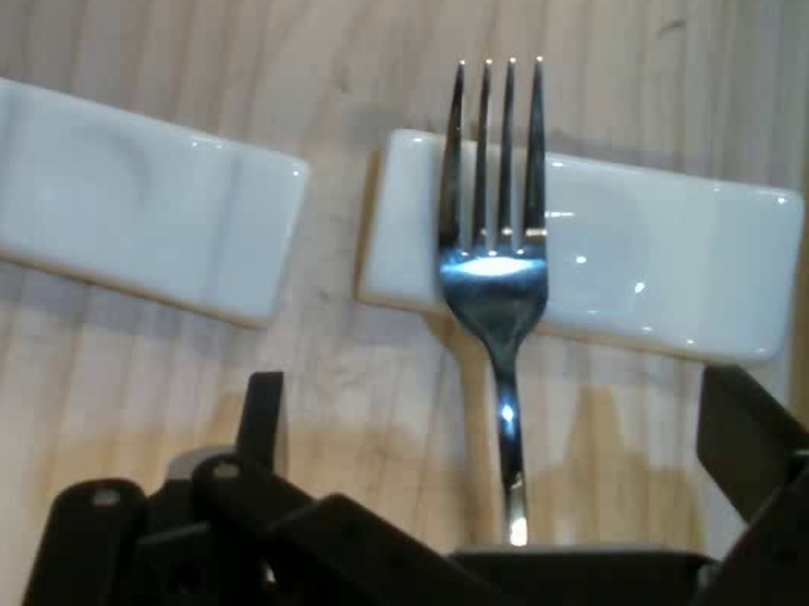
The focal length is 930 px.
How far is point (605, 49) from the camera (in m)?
0.260
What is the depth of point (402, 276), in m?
0.233
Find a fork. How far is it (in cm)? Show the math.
Location: (492, 271)
Edges: (447, 303), (546, 301)
Apparent size = √((546 − 447)² + (303 − 301)²) = 99 px
Real size ≈ 2.3 cm
Depth = focal length × real size ÷ apparent size = 930 × 2.3 ÷ 99 = 21.6 cm
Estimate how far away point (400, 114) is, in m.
0.257
